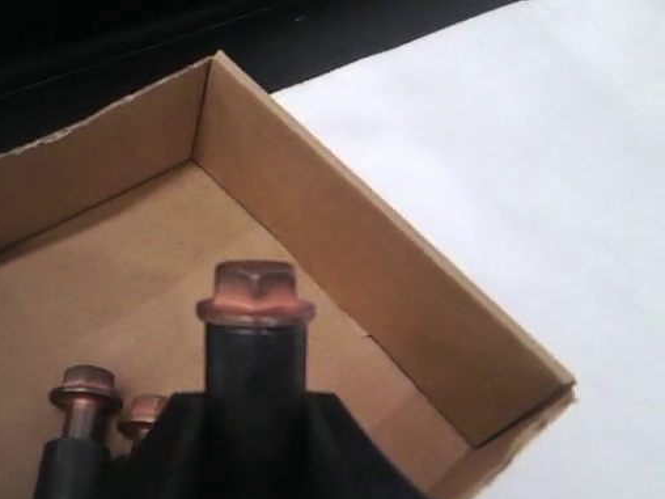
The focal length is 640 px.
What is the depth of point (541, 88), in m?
0.315
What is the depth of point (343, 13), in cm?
33.0
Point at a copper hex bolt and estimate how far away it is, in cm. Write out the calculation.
Location: (145, 407)
Edge pixels: (127, 436), (154, 394)
Size in pixels = √((154 − 127)² + (436 − 394)²) = 50 px
Real size ≈ 1.4 cm
Depth = focal length × real size ÷ size in pixels = 640 × 1.4 ÷ 50 = 17.9 cm
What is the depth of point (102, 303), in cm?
20.8
